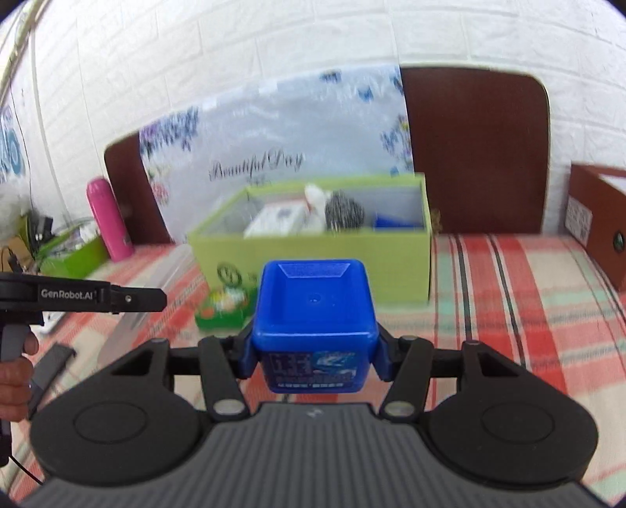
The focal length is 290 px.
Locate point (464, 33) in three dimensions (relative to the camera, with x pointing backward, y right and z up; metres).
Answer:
(-0.266, 0.201, 0.293)

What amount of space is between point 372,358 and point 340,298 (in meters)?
0.029

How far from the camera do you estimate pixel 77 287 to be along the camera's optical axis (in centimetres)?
18.3

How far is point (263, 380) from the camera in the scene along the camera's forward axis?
0.238m

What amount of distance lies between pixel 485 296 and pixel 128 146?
66.2 cm

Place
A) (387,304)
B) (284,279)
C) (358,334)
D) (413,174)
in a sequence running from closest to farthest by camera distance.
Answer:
(358,334) → (284,279) → (387,304) → (413,174)

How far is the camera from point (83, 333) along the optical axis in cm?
33.1

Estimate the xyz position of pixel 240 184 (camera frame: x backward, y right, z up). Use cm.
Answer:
(-45.4, -11.9, 11.1)

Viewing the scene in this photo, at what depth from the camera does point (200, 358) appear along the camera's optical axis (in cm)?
7.8

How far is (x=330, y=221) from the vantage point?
32.7 cm

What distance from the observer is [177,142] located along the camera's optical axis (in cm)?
44.2

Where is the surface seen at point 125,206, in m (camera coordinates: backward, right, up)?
(-0.572, -0.441, 0.108)

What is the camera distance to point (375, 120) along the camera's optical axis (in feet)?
1.144

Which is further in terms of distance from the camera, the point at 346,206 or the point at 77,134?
the point at 77,134

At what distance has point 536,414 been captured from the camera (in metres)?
0.043

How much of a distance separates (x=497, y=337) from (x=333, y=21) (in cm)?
43.2

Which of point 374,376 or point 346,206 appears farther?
point 346,206

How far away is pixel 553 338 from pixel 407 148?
0.952ft

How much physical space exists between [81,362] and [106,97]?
21.48 inches

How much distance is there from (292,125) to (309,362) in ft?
1.158

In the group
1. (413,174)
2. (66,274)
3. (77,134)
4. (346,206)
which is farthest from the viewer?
(77,134)

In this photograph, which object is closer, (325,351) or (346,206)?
(325,351)

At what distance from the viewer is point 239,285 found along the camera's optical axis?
340mm
